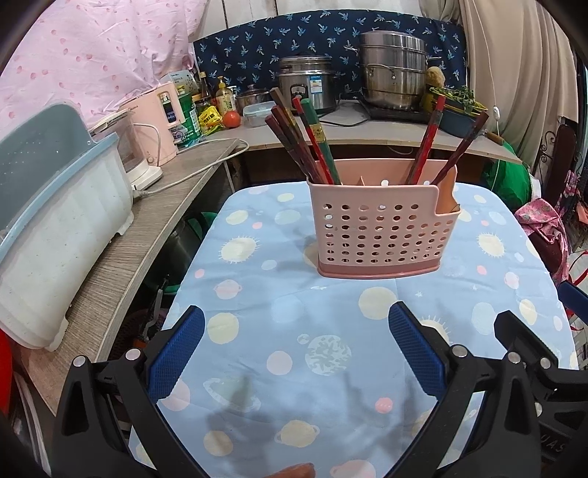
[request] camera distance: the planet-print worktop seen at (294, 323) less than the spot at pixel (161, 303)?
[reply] Yes.
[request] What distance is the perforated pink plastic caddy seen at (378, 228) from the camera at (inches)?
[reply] 9.5 inches.
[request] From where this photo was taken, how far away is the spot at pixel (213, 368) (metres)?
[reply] 0.228 metres.
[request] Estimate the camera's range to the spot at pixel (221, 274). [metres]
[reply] 0.337 metres.
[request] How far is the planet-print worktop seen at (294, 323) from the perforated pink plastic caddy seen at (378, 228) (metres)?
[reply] 0.152 metres.
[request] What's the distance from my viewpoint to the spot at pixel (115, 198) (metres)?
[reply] 0.298 metres.
